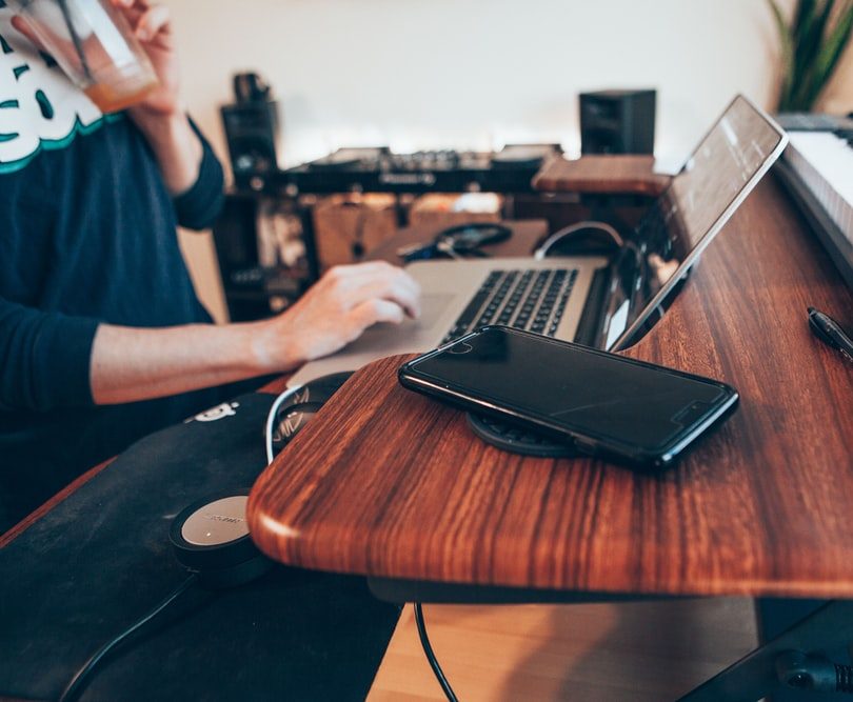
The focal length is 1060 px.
* **the laptop keyboard at (518, 301)-the smartphone at (575, 393) closer to camera:** smartphone
* **the round black puck device at (516, 438) depth value (centimeters):** 47
* **the dj controller at (410, 172) camera distance (centimeters):** 174
* **the spot at pixel (314, 12) depth estimate (centimeters):** 191
